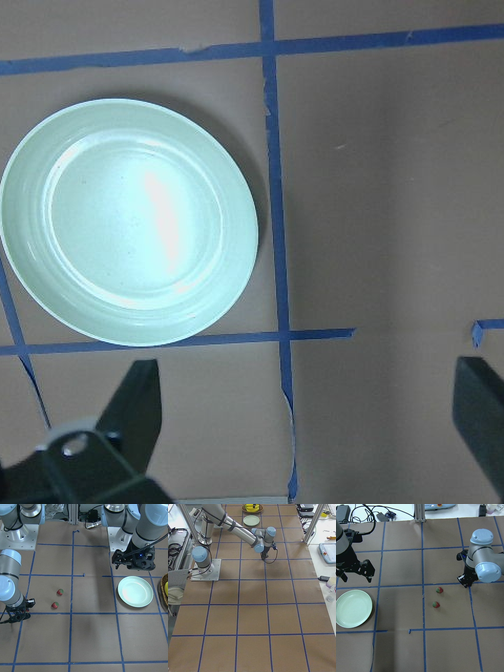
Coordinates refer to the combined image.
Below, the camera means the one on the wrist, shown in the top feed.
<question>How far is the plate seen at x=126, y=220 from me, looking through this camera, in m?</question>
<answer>0.391 metres.</answer>
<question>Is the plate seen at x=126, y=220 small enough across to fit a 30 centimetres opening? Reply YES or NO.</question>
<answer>YES.</answer>
